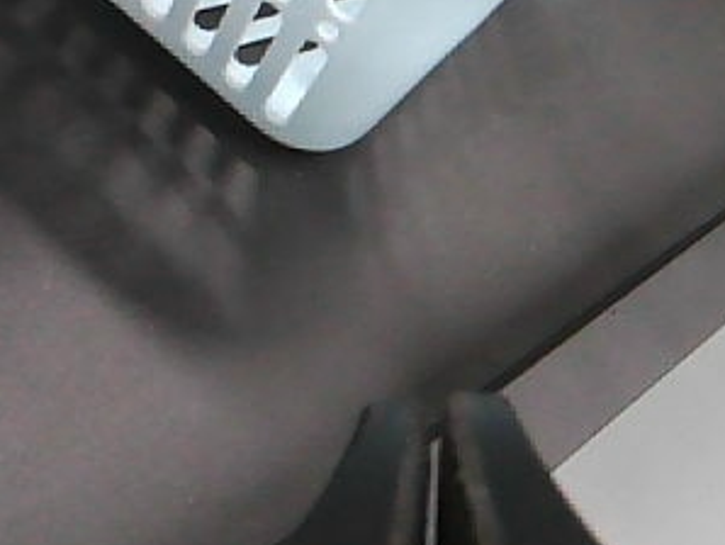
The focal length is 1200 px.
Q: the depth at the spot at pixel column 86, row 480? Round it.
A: 33 cm.
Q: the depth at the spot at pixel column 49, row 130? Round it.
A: 36 cm.
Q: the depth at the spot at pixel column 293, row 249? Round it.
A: 38 cm.
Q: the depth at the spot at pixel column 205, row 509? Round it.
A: 33 cm.
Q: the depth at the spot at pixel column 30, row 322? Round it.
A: 34 cm.
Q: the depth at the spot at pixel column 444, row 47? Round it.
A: 33 cm.
